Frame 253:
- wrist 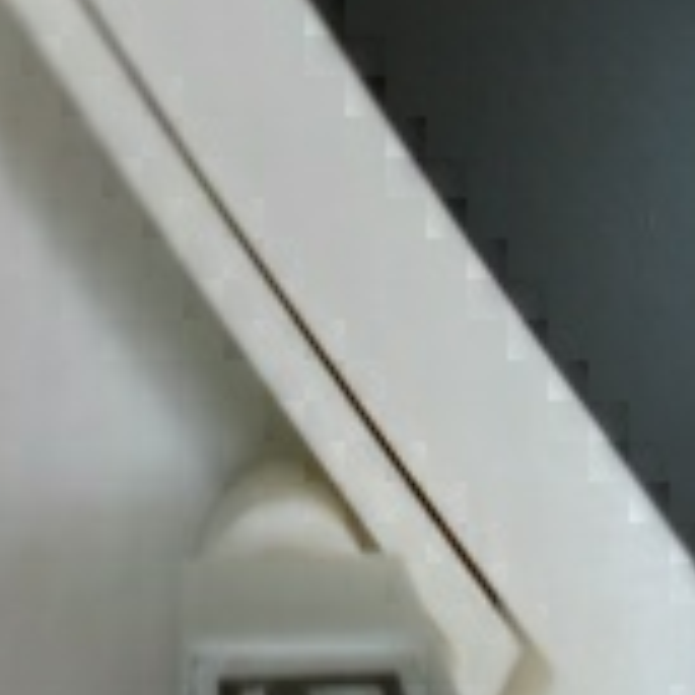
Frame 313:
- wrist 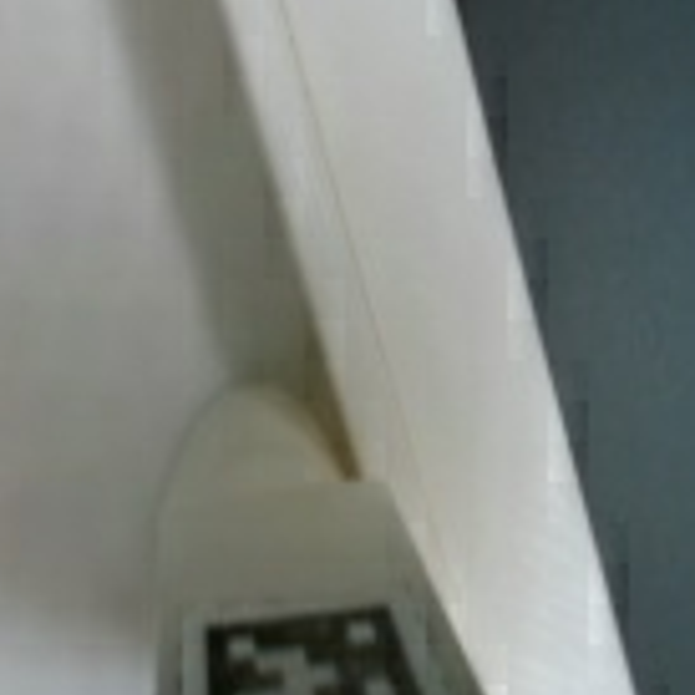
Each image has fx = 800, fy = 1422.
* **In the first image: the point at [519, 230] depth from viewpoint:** 14.9 centimeters.
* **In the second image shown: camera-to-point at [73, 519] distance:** 13.1 centimeters.
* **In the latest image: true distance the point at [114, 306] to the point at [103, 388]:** 0.8 centimeters.
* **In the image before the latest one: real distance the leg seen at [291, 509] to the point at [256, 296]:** 2.4 centimeters.
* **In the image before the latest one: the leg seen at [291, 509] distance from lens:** 13.0 centimeters.
